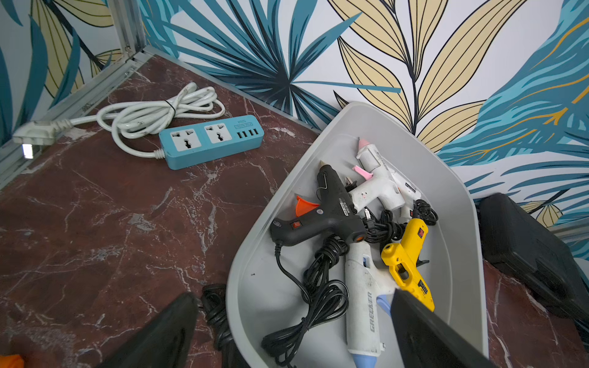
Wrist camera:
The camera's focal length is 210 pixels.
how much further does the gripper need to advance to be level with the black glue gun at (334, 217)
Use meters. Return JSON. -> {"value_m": 0.193}
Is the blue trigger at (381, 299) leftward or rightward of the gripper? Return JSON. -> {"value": "right"}
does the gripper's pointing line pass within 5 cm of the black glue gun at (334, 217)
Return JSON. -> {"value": false}
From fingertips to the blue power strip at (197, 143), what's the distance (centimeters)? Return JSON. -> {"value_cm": 28.2}
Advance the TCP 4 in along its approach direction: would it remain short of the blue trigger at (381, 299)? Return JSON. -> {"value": true}
